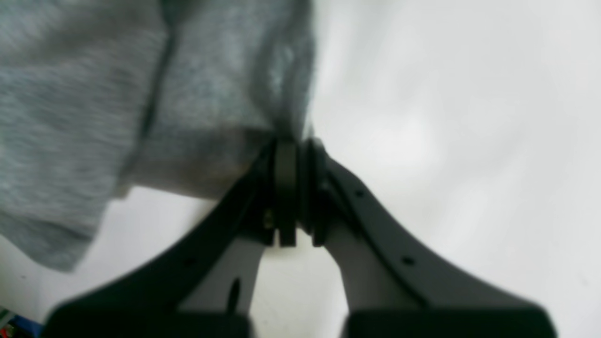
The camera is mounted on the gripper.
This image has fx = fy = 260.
How far away from the viewer does the spot at (4, 274) sit?
=> 168 millimeters
